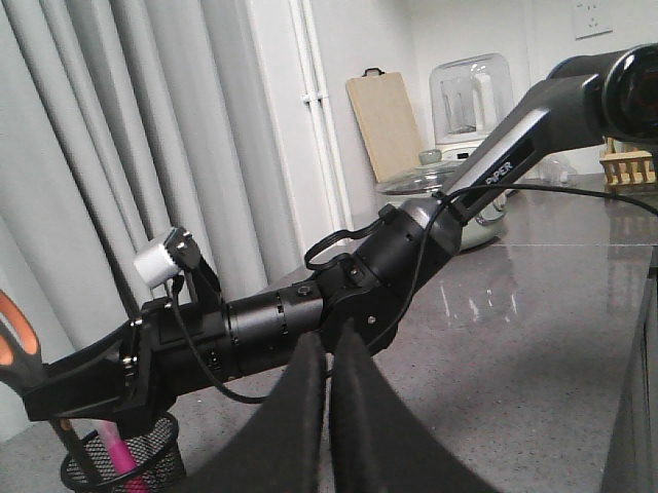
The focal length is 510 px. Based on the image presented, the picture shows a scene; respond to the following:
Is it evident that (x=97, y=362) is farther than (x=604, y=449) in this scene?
No

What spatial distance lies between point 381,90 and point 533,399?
1.003 metres

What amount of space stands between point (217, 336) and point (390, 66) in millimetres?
1237

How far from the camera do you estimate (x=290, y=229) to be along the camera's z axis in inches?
42.48

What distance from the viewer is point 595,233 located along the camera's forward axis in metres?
0.934

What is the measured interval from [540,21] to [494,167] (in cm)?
119.4

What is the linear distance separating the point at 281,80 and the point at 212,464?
1.059 metres

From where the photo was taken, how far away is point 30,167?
68.9cm

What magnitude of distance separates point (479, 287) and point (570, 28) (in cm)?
89.3

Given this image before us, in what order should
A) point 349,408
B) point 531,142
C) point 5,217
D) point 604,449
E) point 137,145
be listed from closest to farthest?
point 349,408, point 531,142, point 604,449, point 5,217, point 137,145

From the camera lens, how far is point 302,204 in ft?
3.632

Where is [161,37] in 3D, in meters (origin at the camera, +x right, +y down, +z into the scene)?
(-0.283, -0.319, 0.863)

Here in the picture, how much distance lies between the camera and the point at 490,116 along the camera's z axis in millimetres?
1264

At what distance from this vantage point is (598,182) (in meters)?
1.278

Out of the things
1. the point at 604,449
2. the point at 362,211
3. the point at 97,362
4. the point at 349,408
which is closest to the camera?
the point at 349,408

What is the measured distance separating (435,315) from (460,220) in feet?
1.274

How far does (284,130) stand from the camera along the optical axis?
1.071m

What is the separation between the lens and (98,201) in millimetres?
750

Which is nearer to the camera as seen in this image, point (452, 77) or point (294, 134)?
point (294, 134)

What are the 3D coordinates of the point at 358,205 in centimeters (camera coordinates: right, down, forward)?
(7.2, -5.1, 126.7)

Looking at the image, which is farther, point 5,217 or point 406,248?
point 5,217

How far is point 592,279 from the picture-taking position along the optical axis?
0.749 m

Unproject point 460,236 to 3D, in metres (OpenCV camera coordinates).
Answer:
(0.094, 0.008, 0.367)
